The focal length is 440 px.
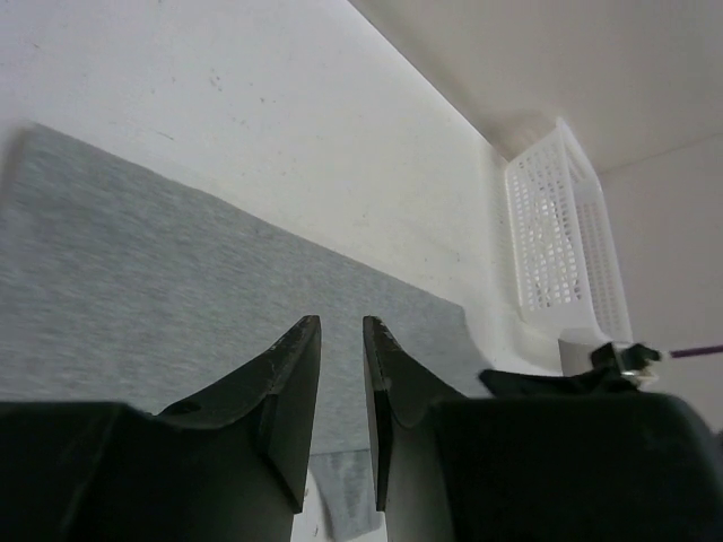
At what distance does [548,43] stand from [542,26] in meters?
0.031

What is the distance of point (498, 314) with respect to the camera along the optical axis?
1.947 ft

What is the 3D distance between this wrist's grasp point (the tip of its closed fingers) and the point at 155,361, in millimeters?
143

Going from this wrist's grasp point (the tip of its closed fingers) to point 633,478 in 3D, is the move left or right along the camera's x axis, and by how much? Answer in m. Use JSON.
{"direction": "right", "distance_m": 0.024}

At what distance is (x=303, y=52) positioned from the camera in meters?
0.400

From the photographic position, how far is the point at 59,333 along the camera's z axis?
0.692 feet

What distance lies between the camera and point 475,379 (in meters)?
0.505

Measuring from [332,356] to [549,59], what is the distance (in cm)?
51.7

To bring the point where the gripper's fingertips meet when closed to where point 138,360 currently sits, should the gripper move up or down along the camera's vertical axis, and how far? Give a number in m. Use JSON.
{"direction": "down", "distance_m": 0.028}

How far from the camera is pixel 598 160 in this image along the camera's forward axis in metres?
0.802

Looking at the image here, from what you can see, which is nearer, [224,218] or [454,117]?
[224,218]

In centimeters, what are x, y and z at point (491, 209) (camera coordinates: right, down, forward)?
(20.7, -10.1, 65.6)

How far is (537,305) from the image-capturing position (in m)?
0.632

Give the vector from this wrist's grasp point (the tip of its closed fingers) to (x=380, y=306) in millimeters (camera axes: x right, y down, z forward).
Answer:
(29, 10, 253)

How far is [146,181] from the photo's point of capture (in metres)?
0.261

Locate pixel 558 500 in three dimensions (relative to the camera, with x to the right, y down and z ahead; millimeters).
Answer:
(13, 15, 29)

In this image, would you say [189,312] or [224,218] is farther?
[224,218]

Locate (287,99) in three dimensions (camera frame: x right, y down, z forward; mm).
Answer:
(-55, -150, 370)

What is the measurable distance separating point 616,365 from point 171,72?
1.492ft

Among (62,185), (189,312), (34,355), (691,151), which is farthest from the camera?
(691,151)

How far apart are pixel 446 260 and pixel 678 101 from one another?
1.546 ft

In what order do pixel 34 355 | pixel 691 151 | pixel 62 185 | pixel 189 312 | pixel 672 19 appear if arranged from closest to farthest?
1. pixel 34 355
2. pixel 62 185
3. pixel 189 312
4. pixel 672 19
5. pixel 691 151

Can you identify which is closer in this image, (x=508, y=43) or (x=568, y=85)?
(x=508, y=43)

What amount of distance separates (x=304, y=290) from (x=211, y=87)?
161 millimetres

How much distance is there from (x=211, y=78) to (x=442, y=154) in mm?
337

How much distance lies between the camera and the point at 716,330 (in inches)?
26.33

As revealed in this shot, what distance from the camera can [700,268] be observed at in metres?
0.702
